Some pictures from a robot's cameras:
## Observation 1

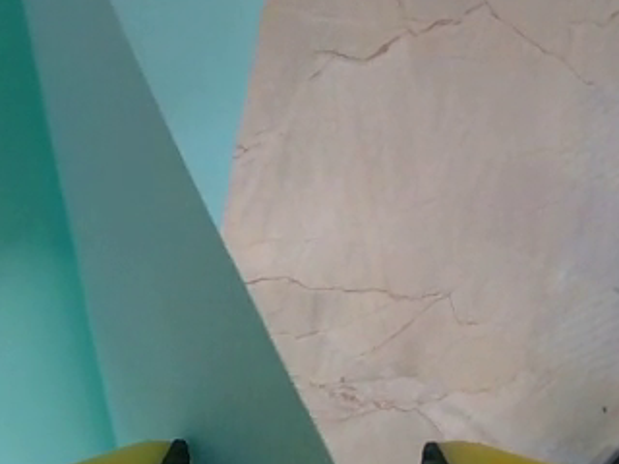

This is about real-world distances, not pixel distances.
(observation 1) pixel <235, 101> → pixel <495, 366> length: 17.4 cm
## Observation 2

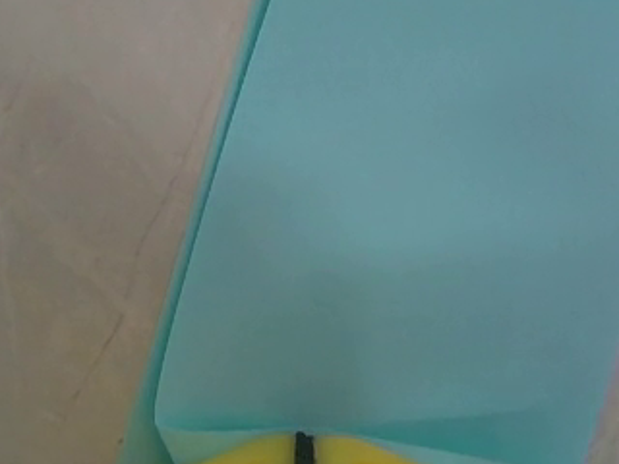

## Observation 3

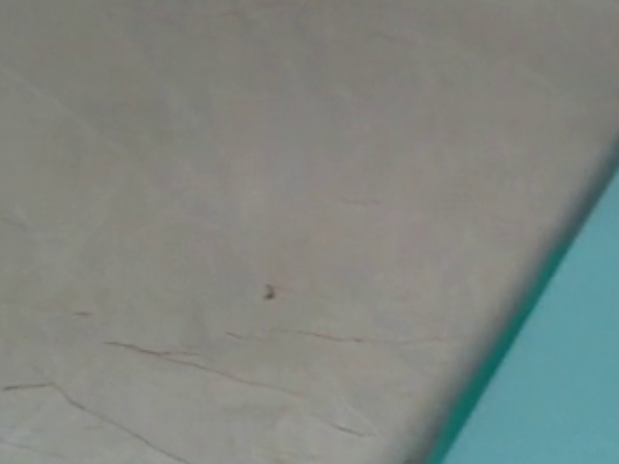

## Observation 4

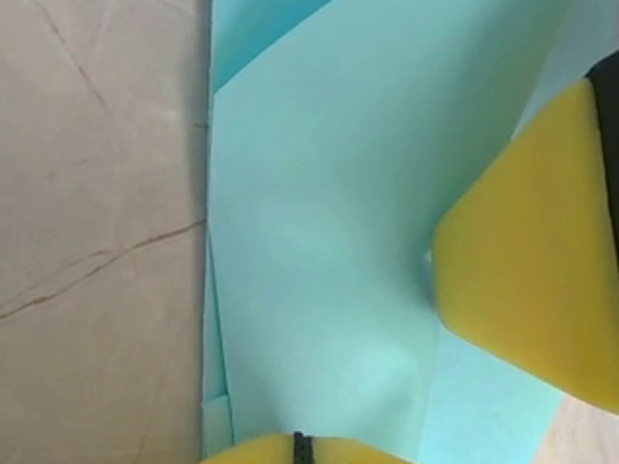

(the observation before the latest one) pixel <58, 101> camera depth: 16.8 cm
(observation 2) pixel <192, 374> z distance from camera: 8.4 cm
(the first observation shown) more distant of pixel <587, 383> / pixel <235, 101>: pixel <587, 383>
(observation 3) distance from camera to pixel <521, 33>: 19.6 cm
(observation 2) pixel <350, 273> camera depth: 9.5 cm
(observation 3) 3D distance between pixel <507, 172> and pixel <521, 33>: 3.7 cm
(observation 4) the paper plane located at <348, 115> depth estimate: 10.2 cm
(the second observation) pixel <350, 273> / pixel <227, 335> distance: 1.8 cm
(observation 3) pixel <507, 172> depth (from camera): 19.9 cm
